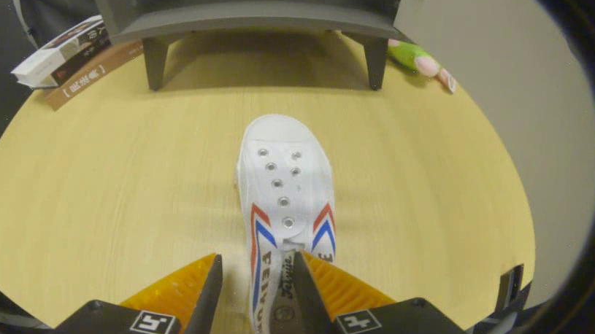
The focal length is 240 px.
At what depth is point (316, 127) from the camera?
0.29 metres

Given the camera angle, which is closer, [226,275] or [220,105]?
[226,275]

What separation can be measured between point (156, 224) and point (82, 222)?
0.325 feet

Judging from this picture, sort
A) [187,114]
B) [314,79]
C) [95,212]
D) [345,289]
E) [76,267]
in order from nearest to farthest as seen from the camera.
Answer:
[345,289] → [76,267] → [95,212] → [187,114] → [314,79]

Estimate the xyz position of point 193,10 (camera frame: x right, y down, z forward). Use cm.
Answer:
(-12.0, -23.8, 22.6)

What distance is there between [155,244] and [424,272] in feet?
0.88

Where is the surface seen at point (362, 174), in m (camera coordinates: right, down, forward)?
(0.073, 0.009, 0.261)

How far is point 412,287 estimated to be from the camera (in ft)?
0.61

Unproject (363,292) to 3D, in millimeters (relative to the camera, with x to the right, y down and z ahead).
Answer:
(36, 69, 100)

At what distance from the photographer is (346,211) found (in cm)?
23.2

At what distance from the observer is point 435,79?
433 millimetres

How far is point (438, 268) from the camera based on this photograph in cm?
20.1

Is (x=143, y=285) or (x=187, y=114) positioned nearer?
(x=143, y=285)

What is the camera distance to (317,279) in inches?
4.48

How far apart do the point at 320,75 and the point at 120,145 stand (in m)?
0.32

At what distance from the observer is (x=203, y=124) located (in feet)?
0.91

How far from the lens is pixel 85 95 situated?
0.29m

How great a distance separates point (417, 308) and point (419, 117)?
342 millimetres

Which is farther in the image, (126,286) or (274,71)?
(274,71)

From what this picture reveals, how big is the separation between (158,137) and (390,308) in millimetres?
296

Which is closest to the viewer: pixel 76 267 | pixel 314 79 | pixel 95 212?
pixel 76 267

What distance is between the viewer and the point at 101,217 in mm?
184

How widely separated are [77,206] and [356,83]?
0.45 metres
